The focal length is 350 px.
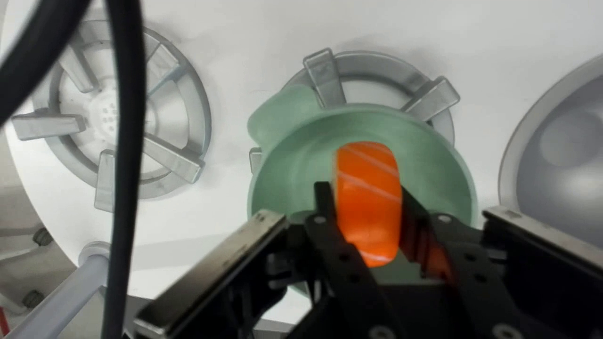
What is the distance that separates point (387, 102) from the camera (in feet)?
0.73

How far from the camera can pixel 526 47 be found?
0.695 feet

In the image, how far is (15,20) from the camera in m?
0.24

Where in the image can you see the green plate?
[433,160]

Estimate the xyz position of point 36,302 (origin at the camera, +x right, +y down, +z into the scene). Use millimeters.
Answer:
(-1118, 557, 1460)

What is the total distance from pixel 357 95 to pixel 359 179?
0.305 ft

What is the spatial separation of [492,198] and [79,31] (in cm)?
30.6

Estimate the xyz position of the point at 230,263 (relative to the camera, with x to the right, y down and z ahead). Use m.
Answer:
(-0.020, 0.027, 0.099)

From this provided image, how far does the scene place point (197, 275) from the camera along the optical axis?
9.4 centimetres

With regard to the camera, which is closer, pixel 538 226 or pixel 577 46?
pixel 538 226

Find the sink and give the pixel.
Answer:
(541, 183)

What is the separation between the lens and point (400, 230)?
0.485 feet

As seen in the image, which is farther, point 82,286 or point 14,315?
point 14,315

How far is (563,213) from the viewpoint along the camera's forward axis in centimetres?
25.4

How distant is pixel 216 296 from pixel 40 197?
0.29 metres

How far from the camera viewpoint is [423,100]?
0.21 metres

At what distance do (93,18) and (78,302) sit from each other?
0.21 m

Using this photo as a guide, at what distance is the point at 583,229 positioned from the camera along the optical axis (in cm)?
26.0
